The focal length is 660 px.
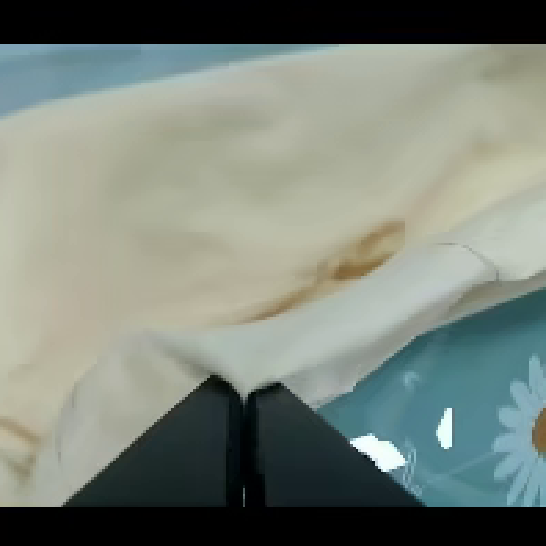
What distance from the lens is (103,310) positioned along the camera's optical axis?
0.946 ft

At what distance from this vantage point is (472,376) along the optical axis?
1.390 ft

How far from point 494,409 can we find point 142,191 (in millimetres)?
282

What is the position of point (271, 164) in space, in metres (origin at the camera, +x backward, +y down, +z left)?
(-0.316, -0.052, 0.001)

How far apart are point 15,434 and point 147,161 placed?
0.130 metres

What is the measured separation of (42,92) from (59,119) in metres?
0.012

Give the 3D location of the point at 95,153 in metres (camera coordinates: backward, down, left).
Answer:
(-0.276, -0.050, 0.074)

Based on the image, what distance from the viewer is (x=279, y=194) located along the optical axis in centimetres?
32.1

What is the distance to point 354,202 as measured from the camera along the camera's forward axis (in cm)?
33.8

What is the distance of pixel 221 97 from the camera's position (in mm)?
298

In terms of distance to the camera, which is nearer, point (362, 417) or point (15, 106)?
point (15, 106)

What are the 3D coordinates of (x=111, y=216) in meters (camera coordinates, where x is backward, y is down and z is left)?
(-0.284, -0.024, 0.069)

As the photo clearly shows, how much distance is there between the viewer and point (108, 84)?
278 millimetres

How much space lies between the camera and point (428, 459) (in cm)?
41.4

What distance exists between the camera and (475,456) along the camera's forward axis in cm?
43.6

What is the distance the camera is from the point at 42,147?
266mm

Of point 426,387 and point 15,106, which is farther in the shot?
point 426,387

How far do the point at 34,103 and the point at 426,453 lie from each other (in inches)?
11.86

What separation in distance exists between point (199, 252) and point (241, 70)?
85 mm

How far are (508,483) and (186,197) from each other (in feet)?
1.026
